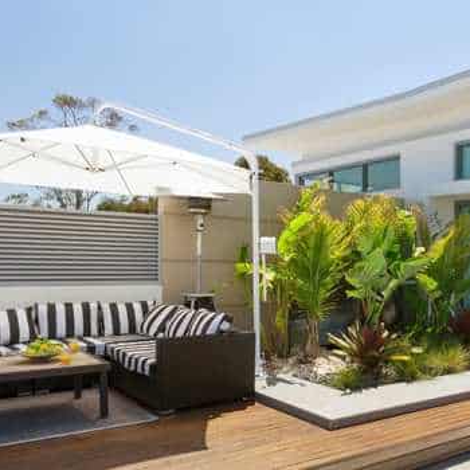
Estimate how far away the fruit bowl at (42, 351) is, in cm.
453.9
